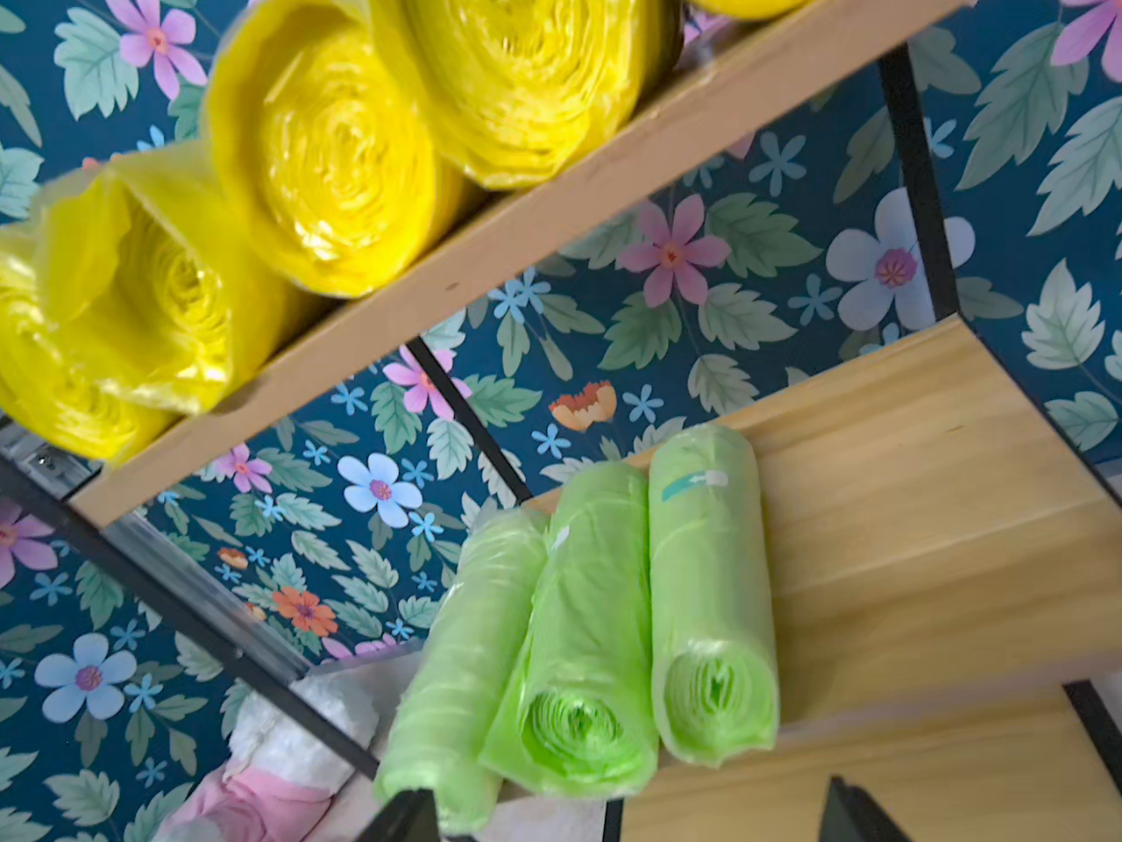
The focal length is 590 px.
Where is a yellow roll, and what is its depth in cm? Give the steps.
Location: (529, 56)
Opposite edges: (396, 80), (654, 80)
Size in pixels = 654 - 396 = 258 px
True size ≈ 4.7 cm
Distance from the camera = focal length · true size / size in pixels = 590 · 4.7 / 258 = 10.7 cm
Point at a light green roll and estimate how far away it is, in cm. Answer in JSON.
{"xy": [576, 744], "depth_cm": 21.6}
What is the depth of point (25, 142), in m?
0.434
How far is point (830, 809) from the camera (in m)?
0.094
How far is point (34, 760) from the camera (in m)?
0.604
